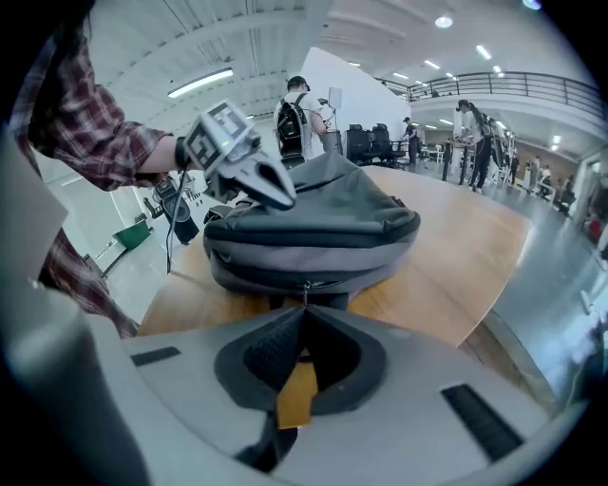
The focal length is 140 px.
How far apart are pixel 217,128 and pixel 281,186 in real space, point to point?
13.2 cm
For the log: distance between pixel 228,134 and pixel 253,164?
6.3 cm
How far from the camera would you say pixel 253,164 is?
20.5 cm
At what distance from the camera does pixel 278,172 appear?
23.7 cm
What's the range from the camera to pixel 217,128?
13.4 cm
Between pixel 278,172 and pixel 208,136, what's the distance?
12.6 cm
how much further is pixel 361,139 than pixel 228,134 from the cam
278.5 cm
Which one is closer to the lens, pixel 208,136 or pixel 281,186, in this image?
pixel 208,136
